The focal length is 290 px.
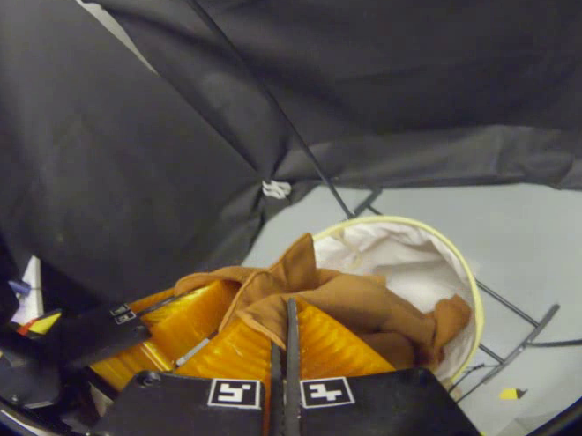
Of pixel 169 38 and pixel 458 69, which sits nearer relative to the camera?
pixel 458 69

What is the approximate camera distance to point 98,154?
0.816 m

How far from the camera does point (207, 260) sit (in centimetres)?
125.8

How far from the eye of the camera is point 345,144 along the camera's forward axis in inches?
39.22

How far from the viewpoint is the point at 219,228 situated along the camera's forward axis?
47.23 inches

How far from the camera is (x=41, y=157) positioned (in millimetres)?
733

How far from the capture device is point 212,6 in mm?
528

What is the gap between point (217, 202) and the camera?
112.8 centimetres

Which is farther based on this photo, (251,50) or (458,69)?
(251,50)

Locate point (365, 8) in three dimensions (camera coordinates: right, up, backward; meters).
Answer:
(0.174, 0.520, -0.448)

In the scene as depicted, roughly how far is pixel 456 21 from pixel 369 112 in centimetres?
42.6

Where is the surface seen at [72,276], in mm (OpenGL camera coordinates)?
(-871, -296, -876)

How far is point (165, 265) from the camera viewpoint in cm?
123.6

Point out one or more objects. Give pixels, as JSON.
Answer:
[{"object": "brown garment", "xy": [366, 306]}]

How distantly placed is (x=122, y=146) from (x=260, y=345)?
979 millimetres

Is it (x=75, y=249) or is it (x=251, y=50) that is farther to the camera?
(x=75, y=249)

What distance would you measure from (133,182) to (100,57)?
21.46 inches

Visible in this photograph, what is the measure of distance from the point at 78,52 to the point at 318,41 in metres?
0.714
